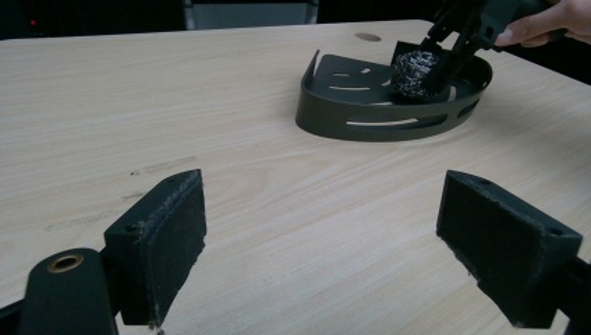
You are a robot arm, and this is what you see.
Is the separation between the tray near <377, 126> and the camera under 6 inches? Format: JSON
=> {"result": false}
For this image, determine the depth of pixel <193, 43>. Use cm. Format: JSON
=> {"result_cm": 44.0}
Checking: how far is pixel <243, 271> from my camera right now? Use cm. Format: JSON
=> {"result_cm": 18.3}
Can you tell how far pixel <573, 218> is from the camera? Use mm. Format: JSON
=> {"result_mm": 249}
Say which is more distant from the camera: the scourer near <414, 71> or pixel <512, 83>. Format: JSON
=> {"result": "pixel <512, 83>"}
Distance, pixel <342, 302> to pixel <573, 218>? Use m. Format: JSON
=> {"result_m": 0.220}
